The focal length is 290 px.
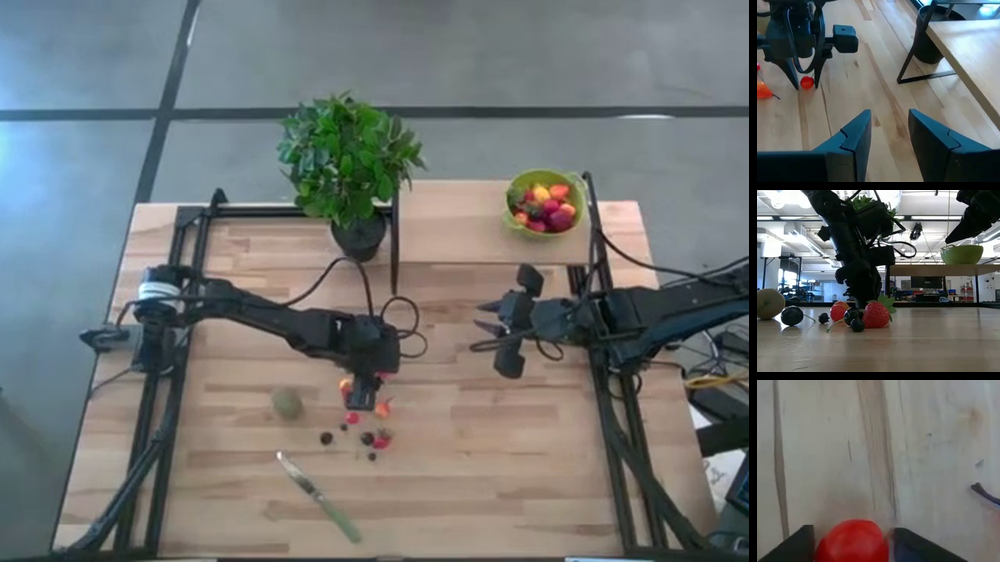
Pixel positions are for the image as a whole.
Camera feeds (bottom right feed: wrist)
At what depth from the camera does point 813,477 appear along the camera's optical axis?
0.343 ft

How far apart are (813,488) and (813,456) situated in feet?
0.04

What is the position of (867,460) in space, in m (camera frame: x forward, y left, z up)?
(0.109, 0.005, 0.004)

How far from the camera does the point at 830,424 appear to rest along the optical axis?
4.27 inches

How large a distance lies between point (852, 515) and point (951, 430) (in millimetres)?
49

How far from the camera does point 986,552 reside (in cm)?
11.0

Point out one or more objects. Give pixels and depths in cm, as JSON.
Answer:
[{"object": "red berry", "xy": [852, 554], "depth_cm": 8.4}]

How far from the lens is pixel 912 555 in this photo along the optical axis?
87 mm

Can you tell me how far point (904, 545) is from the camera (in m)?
0.09

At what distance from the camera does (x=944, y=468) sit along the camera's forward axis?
113 mm

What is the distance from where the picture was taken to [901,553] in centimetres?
9.5

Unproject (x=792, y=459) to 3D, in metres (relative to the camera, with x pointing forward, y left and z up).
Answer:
(0.104, 0.032, 0.005)

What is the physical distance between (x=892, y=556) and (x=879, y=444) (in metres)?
0.04

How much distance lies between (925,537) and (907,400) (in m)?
0.05

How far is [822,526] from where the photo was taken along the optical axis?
0.336ft
